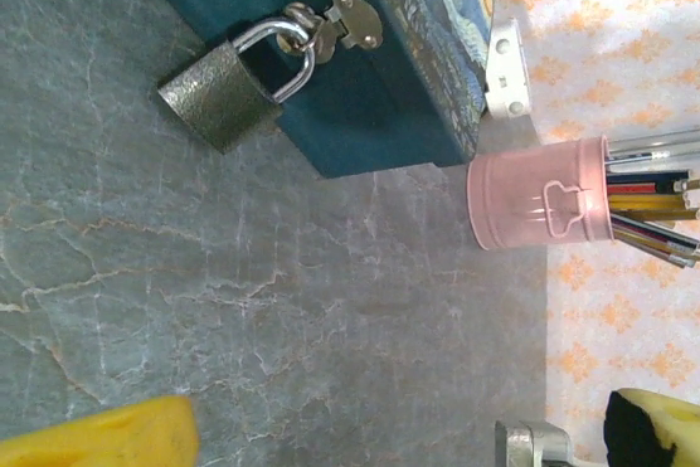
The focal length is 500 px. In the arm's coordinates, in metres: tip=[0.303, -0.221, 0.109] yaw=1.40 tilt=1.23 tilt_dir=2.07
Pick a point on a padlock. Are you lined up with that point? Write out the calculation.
Padlock: at (227, 92)
Spot straight below the gripper: (81, 391)
Offset right in the picture ≈ 0.024 m
Offset up in the picture ≈ 0.094 m
Picture right, in the arm's axes = (cos(yaw), sin(yaw)) = (cos(1.40), sin(1.40)) = (0.170, 0.985)
Picture up, in the arm's axes = (-sin(yaw), cos(yaw)) = (-0.985, 0.170)
Move = offset right × picture right + offset up × picture up = 0.024 × (0.170, 0.985) + 0.094 × (-0.985, 0.170) = (-0.089, 0.040) m
Target = tip + move = (0.303, -0.221) + (-0.089, 0.040) = (0.214, -0.181) m
Length of the move = √((-0.089)² + 0.040²) = 0.098 m
Lined up (within 0.02 m)? 0.098 ≥ 0.02, so no
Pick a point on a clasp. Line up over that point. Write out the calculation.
Clasp: at (348, 22)
Spot straight below the gripper: (81, 391)
Offset right in the picture ≈ 0.035 m
Offset up in the picture ≈ 0.113 m
Picture right, in the arm's axes = (cos(yaw), sin(yaw)) = (cos(1.40), sin(1.40)) = (0.170, 0.985)
Picture up, in the arm's axes = (-sin(yaw), cos(yaw)) = (-0.985, 0.170)
Move = offset right × picture right + offset up × picture up = 0.035 × (0.170, 0.985) + 0.113 × (-0.985, 0.170) = (-0.105, 0.054) m
Target = tip + move = (0.303, -0.221) + (-0.105, 0.054) = (0.198, -0.167) m
Length of the move = √((-0.105)² + 0.054²) = 0.118 m
Lined up to begin with (within 0.02 m)? 0.118 ≥ 0.02, so no
